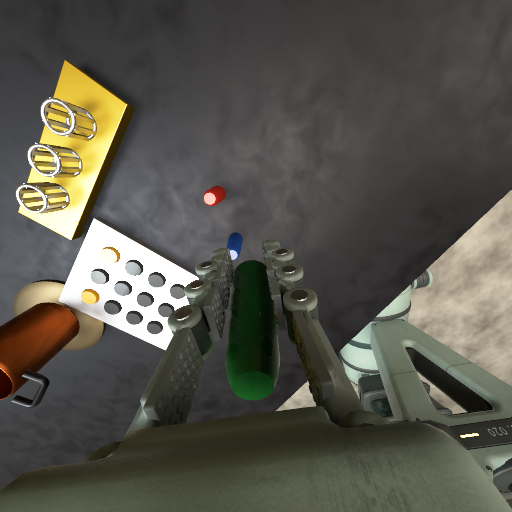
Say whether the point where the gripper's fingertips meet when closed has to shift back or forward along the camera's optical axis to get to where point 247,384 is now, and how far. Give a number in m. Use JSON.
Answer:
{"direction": "back", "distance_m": 0.062}

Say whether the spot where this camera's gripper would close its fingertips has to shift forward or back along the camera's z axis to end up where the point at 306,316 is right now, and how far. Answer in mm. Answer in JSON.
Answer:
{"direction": "back", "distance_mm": 68}

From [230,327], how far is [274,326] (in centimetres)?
2.3

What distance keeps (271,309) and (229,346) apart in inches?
1.34

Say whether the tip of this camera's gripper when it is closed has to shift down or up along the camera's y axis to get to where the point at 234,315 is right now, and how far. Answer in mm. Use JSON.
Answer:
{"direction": "down", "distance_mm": 24}

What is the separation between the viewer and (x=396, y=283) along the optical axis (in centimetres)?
50.4

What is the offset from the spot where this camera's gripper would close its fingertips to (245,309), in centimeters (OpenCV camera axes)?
(0.0, 2.0, -3.5)

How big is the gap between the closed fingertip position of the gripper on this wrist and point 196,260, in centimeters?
34.3

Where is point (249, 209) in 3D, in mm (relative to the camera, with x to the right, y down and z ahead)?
(-13, -95, 431)

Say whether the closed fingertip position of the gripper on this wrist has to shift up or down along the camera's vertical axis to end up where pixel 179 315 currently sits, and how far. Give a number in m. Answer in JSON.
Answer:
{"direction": "down", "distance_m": 0.017}

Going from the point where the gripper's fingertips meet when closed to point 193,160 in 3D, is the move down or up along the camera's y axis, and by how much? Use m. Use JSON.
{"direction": "up", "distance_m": 0.189}

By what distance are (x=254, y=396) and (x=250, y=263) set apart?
9.1 centimetres

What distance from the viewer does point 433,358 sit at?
1.946 feet

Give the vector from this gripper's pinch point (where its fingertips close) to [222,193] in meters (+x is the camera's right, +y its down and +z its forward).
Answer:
(-0.054, -0.121, 0.227)

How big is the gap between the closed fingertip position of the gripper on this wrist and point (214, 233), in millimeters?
314

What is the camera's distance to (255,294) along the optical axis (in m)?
0.13

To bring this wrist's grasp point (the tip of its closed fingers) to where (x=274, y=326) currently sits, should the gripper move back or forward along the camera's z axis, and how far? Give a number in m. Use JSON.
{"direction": "back", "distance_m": 0.038}

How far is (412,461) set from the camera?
0.03m

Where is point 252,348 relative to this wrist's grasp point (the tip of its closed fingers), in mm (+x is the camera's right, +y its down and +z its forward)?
(5, 31, -58)

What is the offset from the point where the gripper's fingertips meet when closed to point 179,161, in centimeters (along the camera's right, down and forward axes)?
(-13.8, -18.7, 24.6)
